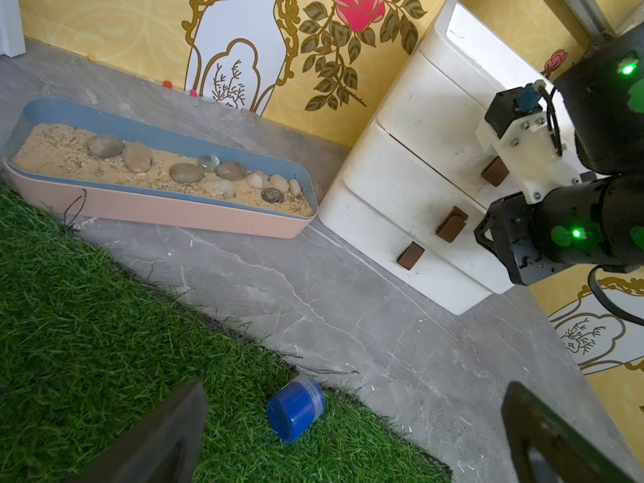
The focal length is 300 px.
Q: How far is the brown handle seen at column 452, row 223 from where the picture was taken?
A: Approximately 14.0 inches.
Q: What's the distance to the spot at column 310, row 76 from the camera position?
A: Approximately 19.8 inches.
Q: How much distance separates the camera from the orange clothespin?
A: Not in this picture.
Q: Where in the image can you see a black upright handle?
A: Not in this picture.
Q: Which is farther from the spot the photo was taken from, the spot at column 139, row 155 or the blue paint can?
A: The spot at column 139, row 155.
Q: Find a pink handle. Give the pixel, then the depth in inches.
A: Not visible.
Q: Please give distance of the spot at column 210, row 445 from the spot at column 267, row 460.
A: Approximately 1.6 inches.
